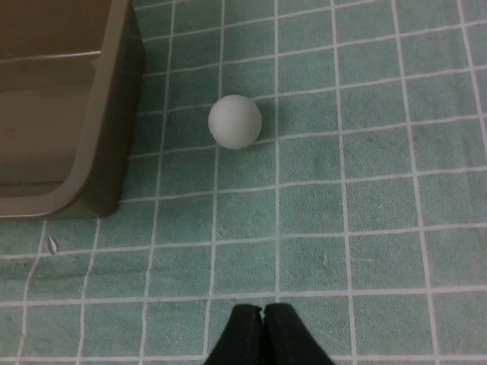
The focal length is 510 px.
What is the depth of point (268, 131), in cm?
40.2
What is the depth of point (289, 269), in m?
0.354
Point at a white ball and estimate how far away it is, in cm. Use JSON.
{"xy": [234, 115], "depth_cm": 37.2}
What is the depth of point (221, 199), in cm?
39.0
